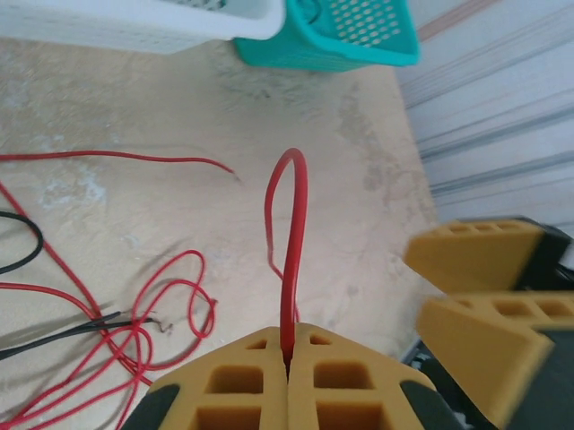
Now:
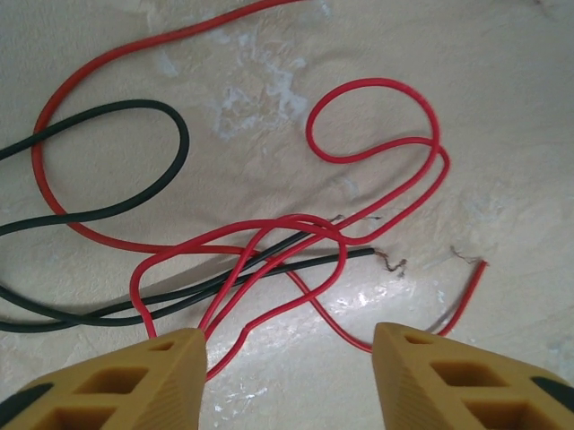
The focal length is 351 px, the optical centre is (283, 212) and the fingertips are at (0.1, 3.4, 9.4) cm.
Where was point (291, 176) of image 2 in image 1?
[94, 234]
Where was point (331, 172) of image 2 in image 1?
[121, 232]
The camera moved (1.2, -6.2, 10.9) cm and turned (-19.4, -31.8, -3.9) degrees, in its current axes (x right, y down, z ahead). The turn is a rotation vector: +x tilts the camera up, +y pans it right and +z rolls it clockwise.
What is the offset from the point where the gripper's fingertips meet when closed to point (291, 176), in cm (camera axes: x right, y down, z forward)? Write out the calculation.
Same point in image 1: (94, 234)
Lens distortion: small
With the camera's turn undone = (94, 234) rotated by (19.4, 31.8, 3.9) degrees = (306, 109)
Disparity in y = 109 - 176 = -67 px
Pixels from centre = 109 - 212 = -103 px
Depth = (focal length * move down - pixels from centre * move ahead) / disparity = (351 * (-6.2) - (-103) * 10.9) / (-67) = (-2176.2 - (-1122.7)) / (-67) = -1053.5 / (-67) = 15.7 cm
Right of the camera = (x - centre x) * depth / focal length = (291 - 283) * 15.7 / 351 = 0.4 cm
Down from the camera = (y - centre y) * depth / focal length = (176 - 212) * 15.7 / 351 = -1.6 cm
Offset = (right, down, depth) - fingertips = (0.4, -1.6, 15.7) - (0.1, 3.4, 9.4) = (0.3, -5.0, 6.3) cm
Between the fingers? no
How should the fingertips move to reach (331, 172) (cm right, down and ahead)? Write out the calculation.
Same point in image 1: (121, 232)
Lens distortion: small
With the camera's turn undone = (121, 232) rotated by (19.4, 31.8, 3.9) degrees = (329, 107)
Disparity in y = 107 - 172 = -65 px
Pixels from centre = 107 - 212 = -105 px
Depth = (focal length * move down - pixels from centre * move ahead) / disparity = (351 * (-6.2) - (-105) * 10.9) / (-65) = (-2176.2 - (-1144.5)) / (-65) = -1031.7 / (-65) = 15.9 cm
Right of the camera = (x - centre x) * depth / focal length = (331 - 283) * 15.9 / 351 = 2.2 cm
Down from the camera = (y - centre y) * depth / focal length = (172 - 212) * 15.9 / 351 = -1.8 cm
Offset = (right, down, depth) - fingertips = (2.2, -1.8, 15.9) - (0.1, 3.4, 9.4) = (2.1, -5.2, 6.5) cm
Between the fingers? no
